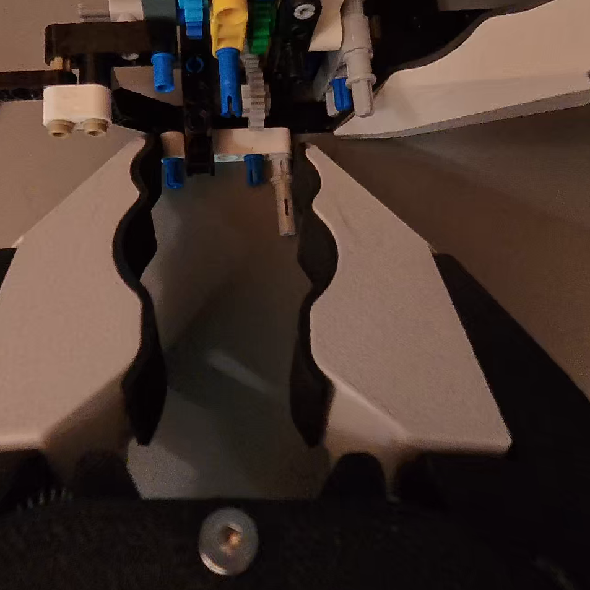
What's the distance from my viewpoint to point column 221, row 415?
A. 21.7cm
B. 14.5cm
C. 9.7cm
Answer: B
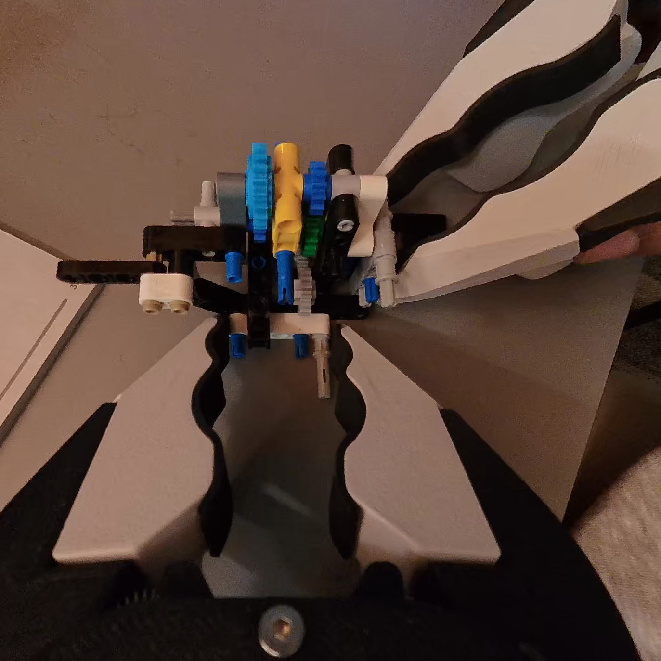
What's the distance from my viewpoint to point column 266, row 381?
A. 14.7cm
B. 6.9cm
C. 3.2cm
Answer: A
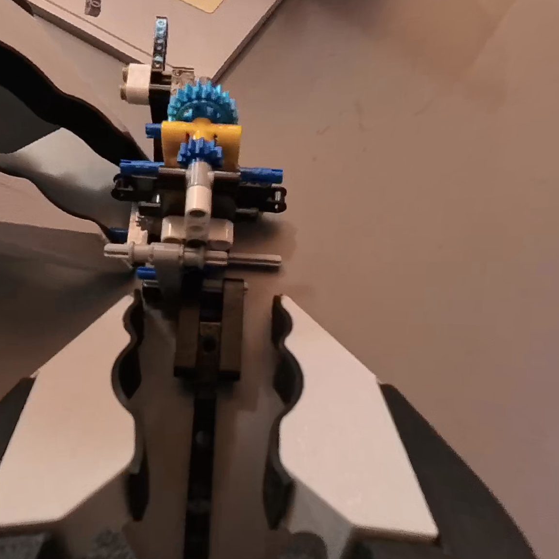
What's the distance from my viewpoint to point column 31, row 339?
A. 2.8cm
B. 13.6cm
C. 1.3cm
D. 6.2cm
Answer: B
